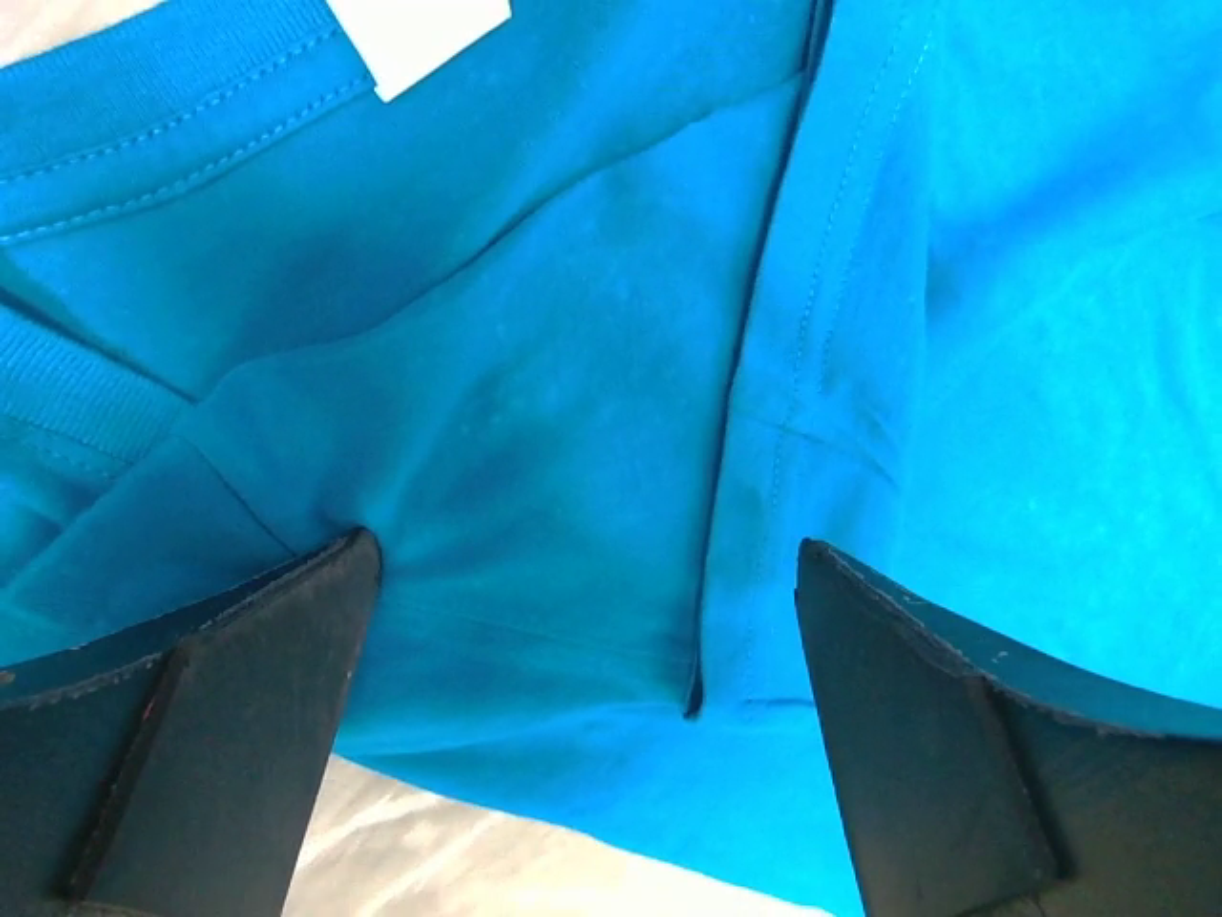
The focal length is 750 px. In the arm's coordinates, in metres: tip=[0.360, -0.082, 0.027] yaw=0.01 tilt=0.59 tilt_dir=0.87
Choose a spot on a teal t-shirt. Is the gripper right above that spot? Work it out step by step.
Teal t-shirt: at (669, 295)
Spot straight below the gripper: (558, 524)
Offset right in the image ≈ 0.025 m
Offset up in the image ≈ 0.047 m
Image right, in the arm's axes = (cos(yaw), sin(yaw)) = (cos(0.01), sin(0.01)) = (1.000, 0.010)
Image up, in the arm's axes = (-sin(yaw), cos(yaw)) = (-0.010, 1.000)
Move = offset right · image right + offset up · image up = 0.025 · (1.000, 0.010) + 0.047 · (-0.010, 1.000) = (0.025, 0.047) m
New position = tip + move = (0.360, -0.082) + (0.025, 0.047) = (0.385, -0.035) m
Length of the move = √(0.025² + 0.047²) = 0.053 m
Lined up (within 0.02 m)? 0.053 ≥ 0.02, so no
